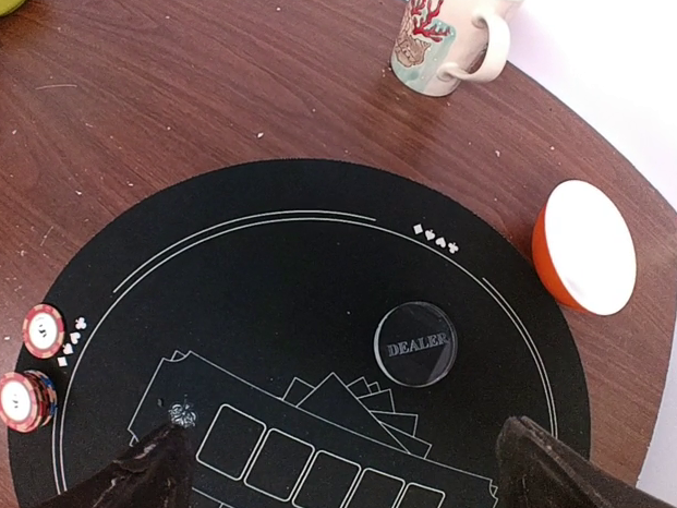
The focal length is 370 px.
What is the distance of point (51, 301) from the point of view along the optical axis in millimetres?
215

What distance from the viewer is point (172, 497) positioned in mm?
79

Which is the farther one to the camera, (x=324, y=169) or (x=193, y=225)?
(x=324, y=169)

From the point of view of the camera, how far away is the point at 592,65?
0.33 meters

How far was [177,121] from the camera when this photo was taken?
279 millimetres

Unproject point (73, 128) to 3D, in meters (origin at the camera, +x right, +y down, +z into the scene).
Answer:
(-0.237, -0.112, 0.259)

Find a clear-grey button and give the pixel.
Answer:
(416, 345)

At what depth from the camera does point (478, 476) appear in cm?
23.5

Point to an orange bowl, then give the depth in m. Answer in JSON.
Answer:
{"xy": [583, 248], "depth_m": 0.282}

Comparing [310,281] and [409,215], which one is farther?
[409,215]

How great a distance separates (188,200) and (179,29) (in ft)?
0.67

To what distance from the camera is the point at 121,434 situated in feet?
0.66

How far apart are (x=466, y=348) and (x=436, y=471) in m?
0.10

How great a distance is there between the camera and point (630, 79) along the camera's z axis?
0.31 metres

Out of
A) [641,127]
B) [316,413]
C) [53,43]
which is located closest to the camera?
[316,413]

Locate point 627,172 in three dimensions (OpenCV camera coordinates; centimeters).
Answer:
(38.2, -10.6, 37.8)

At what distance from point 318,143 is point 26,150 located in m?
0.27

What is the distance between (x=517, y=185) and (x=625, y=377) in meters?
0.23

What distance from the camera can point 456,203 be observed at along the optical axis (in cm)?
30.0
